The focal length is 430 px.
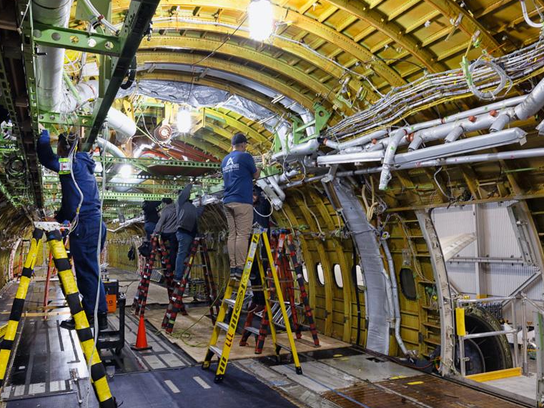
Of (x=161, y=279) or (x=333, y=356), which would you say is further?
(x=161, y=279)

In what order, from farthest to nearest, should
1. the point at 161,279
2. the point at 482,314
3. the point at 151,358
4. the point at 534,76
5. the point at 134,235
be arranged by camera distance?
the point at 134,235 → the point at 161,279 → the point at 482,314 → the point at 151,358 → the point at 534,76

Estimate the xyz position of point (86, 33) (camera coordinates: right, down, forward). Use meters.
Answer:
(-1.47, -1.35, 3.34)

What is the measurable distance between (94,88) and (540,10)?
227 inches

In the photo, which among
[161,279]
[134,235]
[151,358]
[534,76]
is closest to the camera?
[534,76]

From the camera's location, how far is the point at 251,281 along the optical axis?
918 cm

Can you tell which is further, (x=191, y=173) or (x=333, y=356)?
(x=191, y=173)

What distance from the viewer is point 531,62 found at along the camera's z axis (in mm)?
4991

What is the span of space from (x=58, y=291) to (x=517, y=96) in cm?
1966

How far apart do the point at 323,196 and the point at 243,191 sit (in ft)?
9.35

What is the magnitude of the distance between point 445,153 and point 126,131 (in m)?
5.40

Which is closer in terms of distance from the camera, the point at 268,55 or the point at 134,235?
the point at 268,55

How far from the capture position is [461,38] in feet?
20.7

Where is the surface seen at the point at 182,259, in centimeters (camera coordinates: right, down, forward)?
(-242, 151, 1152)

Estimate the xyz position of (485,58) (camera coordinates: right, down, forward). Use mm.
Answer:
(2609, -1794, 5563)

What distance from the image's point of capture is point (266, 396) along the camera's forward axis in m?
6.11

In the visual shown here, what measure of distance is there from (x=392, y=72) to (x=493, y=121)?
232 cm

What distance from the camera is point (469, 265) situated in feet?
50.6

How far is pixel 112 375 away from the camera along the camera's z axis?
6728mm

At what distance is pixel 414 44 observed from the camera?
264 inches

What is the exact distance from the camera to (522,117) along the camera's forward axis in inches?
201

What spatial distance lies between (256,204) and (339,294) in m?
2.90

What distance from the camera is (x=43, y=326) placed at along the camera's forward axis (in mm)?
10398
